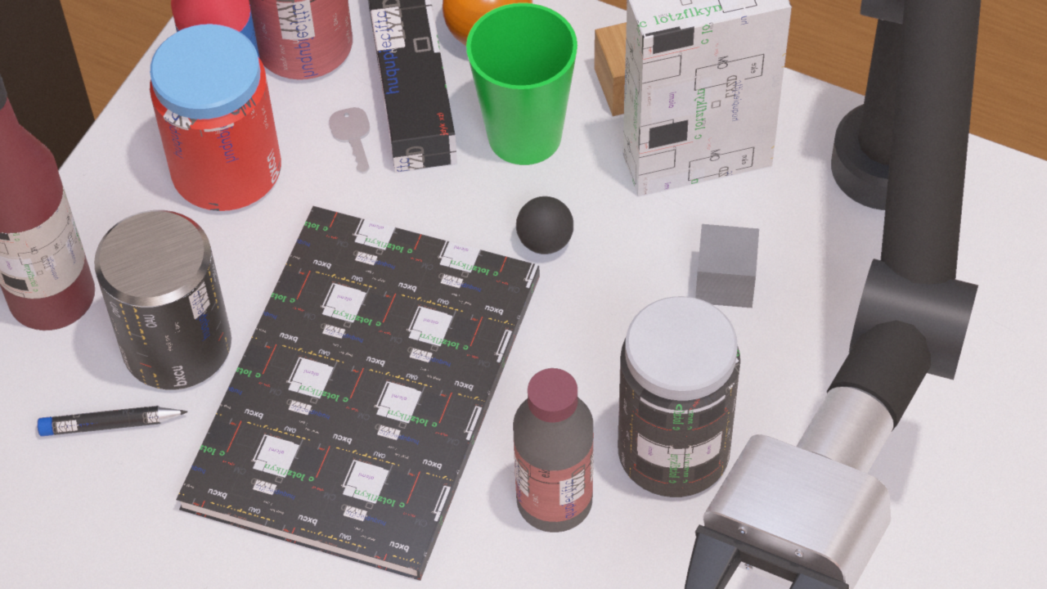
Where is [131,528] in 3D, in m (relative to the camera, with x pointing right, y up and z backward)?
(-0.250, -0.149, -1.445)

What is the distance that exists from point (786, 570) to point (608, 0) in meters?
1.632

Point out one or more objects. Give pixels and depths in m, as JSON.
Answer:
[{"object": "marker", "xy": [105, 420], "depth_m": 1.476}, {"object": "cup", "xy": [522, 60], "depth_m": 1.586}]

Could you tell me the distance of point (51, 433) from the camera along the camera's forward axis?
1.476m

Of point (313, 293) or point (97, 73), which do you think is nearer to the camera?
point (313, 293)

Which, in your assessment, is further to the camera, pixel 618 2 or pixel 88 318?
pixel 618 2

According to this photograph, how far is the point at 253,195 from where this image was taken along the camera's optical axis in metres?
1.570

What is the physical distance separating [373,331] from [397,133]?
0.151m

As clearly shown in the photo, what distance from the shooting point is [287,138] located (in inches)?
63.55

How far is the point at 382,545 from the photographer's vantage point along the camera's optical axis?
1.419m

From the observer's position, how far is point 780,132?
5.277 feet

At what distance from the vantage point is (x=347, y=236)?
1549 mm

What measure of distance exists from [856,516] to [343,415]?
393mm

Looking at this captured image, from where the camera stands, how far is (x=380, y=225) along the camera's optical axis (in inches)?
61.16

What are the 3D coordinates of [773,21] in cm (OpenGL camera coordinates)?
(16.1, 17.6, -145.7)

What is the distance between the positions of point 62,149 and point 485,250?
745 mm

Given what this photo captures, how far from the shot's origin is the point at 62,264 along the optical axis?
1.480 metres

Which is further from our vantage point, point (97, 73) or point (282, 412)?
point (97, 73)
